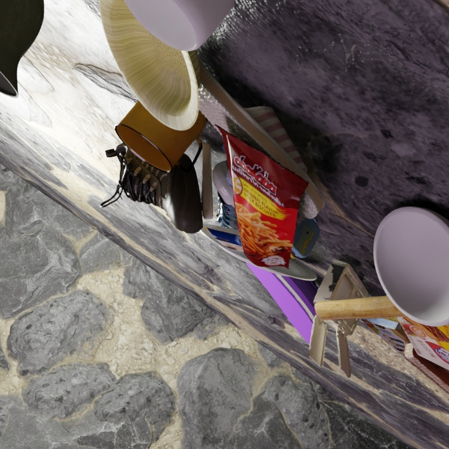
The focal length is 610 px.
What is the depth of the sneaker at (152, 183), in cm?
95.8
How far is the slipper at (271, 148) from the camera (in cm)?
76.8
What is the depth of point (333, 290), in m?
1.055
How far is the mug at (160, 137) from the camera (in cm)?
87.9
